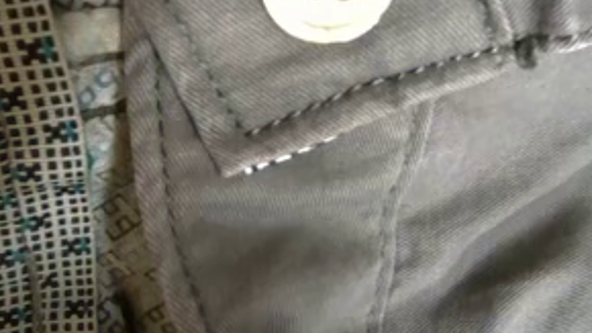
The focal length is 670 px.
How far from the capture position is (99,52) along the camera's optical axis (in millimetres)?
81

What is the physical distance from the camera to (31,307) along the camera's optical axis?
0.289 ft

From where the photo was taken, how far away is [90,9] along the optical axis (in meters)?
0.079

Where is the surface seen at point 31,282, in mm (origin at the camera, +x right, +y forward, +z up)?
(-35, 87, -15)

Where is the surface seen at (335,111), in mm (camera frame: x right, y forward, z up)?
(5, 91, 7)

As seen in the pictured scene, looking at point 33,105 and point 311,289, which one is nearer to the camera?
point 33,105

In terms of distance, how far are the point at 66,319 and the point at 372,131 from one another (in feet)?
0.165

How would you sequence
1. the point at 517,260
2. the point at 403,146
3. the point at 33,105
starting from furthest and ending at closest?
the point at 517,260 > the point at 403,146 > the point at 33,105

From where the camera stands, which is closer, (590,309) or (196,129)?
(196,129)

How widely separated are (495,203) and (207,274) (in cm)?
5.1

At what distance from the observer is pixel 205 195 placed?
0.299 ft

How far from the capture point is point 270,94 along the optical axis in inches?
3.43

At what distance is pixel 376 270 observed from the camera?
4.26 inches

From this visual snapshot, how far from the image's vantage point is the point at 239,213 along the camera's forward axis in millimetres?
94

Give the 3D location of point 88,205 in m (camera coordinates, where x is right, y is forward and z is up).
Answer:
(-0.027, 0.086, -0.005)

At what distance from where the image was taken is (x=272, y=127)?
3.50 inches

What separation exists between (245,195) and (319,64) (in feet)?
0.068

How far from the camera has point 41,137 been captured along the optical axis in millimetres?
80

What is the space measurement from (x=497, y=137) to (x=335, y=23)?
3.6 centimetres

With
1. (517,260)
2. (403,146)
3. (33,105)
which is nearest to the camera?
(33,105)

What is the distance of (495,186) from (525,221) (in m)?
0.013

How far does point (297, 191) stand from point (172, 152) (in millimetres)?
19

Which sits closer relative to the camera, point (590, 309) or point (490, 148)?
point (490, 148)
